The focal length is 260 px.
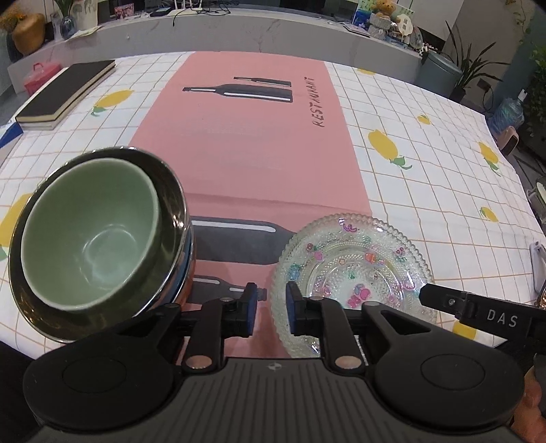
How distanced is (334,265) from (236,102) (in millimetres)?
274

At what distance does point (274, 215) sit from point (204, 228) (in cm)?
6.7

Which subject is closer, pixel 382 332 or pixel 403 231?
pixel 382 332

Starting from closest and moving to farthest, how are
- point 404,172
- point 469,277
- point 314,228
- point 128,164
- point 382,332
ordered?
1. point 382,332
2. point 128,164
3. point 314,228
4. point 469,277
5. point 404,172

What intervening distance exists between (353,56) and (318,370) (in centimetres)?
164.6

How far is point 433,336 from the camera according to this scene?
0.208ft

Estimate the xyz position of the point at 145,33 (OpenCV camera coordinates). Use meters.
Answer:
(-0.751, -1.144, 1.022)

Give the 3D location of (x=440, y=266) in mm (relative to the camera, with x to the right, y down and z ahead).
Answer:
(187, 44, 241)

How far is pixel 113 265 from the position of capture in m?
0.148

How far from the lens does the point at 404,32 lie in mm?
1115

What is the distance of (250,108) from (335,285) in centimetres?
26.8

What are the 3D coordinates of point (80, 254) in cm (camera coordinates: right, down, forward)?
(-13.7, 1.9, 14.1)

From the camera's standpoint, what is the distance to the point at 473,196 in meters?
0.320

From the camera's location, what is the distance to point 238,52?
45.6 centimetres

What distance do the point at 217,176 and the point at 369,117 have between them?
27.5cm

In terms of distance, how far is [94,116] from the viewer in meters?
0.296

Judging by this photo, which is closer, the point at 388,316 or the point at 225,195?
the point at 388,316

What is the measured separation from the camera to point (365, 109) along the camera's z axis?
1.258ft

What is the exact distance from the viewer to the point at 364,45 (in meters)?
1.151

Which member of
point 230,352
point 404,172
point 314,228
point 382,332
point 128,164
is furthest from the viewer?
point 404,172

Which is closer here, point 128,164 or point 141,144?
point 128,164

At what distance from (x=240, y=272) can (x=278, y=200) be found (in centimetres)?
8.4

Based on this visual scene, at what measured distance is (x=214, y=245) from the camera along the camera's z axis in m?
0.220
